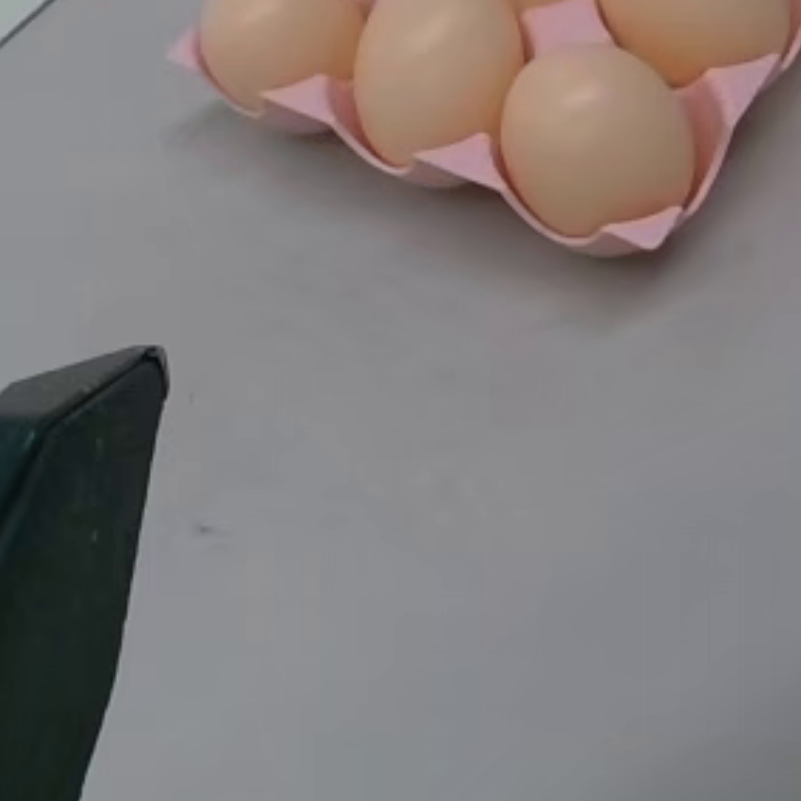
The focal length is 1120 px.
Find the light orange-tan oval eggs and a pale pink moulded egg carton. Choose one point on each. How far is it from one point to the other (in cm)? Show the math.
Light orange-tan oval eggs: pixel (595, 134), depth: about 22.0 cm
Pale pink moulded egg carton: pixel (723, 91), depth: about 22.9 cm
Gap in the image plane: about 3.0 cm
Depth gap = 22.9 - 22.0 = 0.9 cm
Total distance = sqrt(gap in the image plane^2 + depth gap^2) = sqrt(3.0^2 + 0.9^2) = 3.1 cm
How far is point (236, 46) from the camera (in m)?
0.252
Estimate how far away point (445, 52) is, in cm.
23.6
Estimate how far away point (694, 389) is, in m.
0.217
